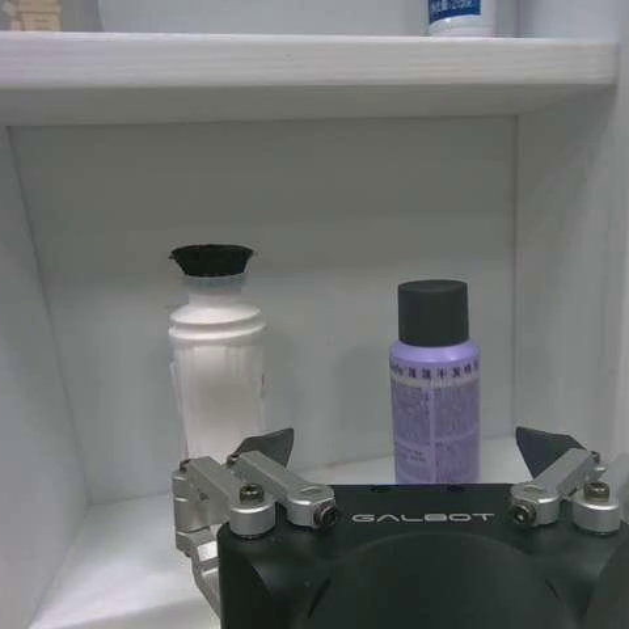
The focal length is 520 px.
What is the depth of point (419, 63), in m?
0.198
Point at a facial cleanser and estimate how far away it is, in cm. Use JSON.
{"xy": [215, 374], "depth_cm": 21.1}
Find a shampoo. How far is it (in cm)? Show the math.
Pixel: (435, 381)
Edge pixels: (391, 381), (478, 381)
Span in pixels = 478 - 391 = 87 px
True span ≈ 4.3 cm
Distance = focal length * true span / span in pixels = 520 * 4.3 / 87 = 25.7 cm
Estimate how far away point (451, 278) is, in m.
0.321
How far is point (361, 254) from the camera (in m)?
0.306
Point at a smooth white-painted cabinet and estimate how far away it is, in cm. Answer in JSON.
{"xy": [287, 59], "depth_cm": 18.7}
